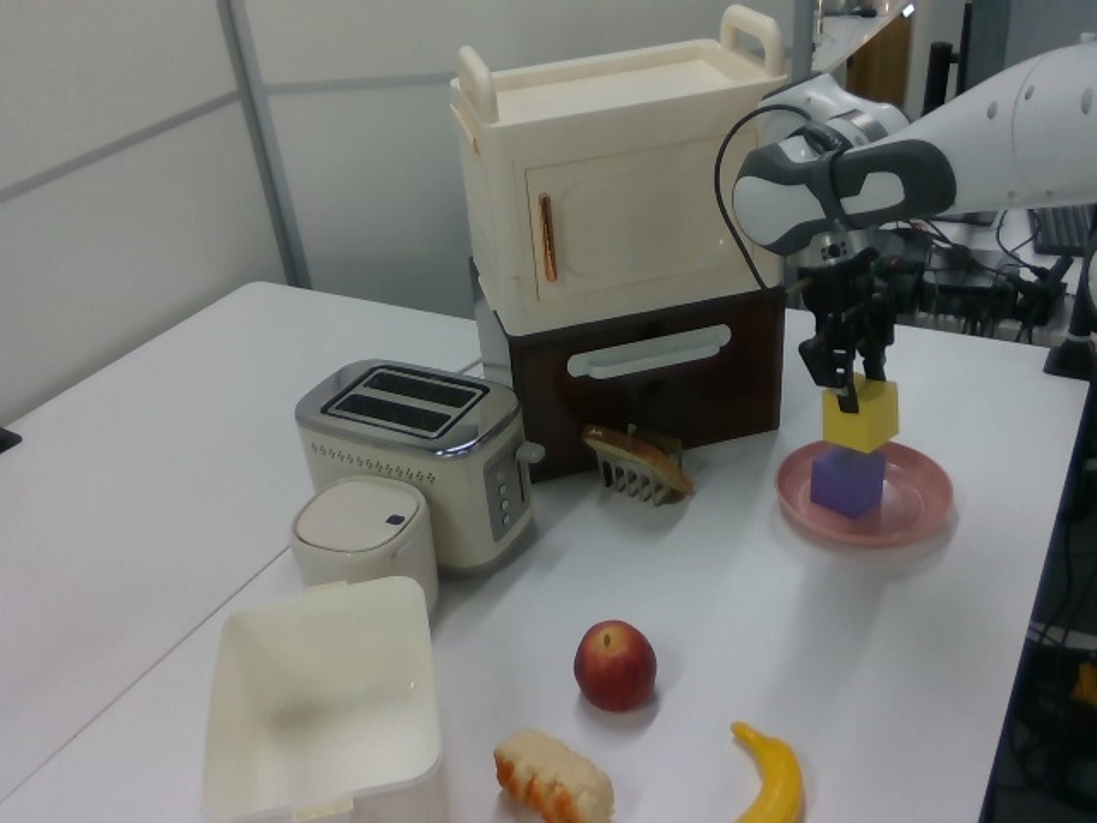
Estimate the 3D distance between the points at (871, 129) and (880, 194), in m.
0.154
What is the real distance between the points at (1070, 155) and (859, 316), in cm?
44.7
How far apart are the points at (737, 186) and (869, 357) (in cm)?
31.7
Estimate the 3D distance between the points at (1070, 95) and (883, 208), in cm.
17.0
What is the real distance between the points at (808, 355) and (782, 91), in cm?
27.3
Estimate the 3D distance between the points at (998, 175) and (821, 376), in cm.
40.5
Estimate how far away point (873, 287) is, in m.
1.099
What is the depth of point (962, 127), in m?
0.759
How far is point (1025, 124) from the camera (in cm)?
71.0
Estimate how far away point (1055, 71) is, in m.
0.699
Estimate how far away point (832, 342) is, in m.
1.125
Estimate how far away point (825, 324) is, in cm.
111.1
